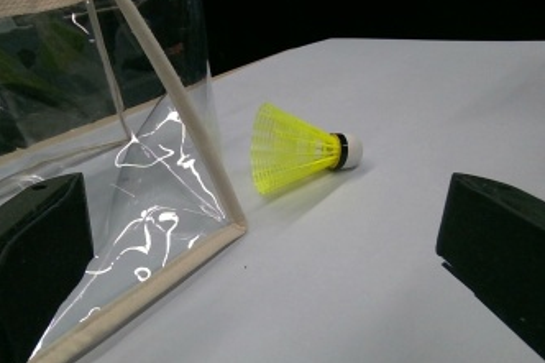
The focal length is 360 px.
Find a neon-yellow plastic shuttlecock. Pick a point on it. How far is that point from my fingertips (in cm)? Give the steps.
Where the fingertips would meet: pixel (271, 192), depth ~ 11.2 cm
Neon-yellow plastic shuttlecock: pixel (296, 150), depth ~ 25.5 cm
Ahead = object depth - fingertip depth = 25.5 - 11.2 = 14.3 cm
Right of the fingertips ~ 3.0 cm
Down from the fingertips ~ -2.7 cm
Straight-line distance = sqrt(ahead**2 + right**2 + down**2) = sqrt(14.3**2 + 3.0**2 + (-2.7)**2) = 14.9 cm
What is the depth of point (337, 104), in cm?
39.9
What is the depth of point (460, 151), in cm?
27.4
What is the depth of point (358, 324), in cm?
15.9
